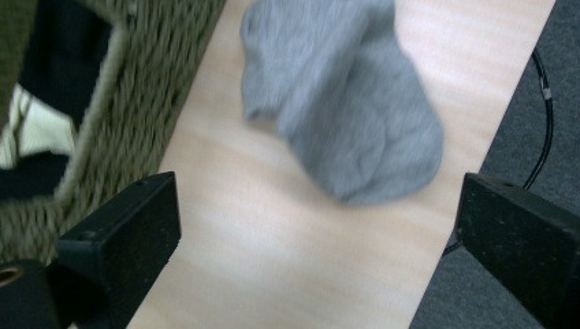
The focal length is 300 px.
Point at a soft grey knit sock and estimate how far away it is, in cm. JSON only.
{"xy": [331, 80], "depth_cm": 15.0}
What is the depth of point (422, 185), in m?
0.171
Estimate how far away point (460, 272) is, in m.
0.791
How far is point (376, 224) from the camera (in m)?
0.180
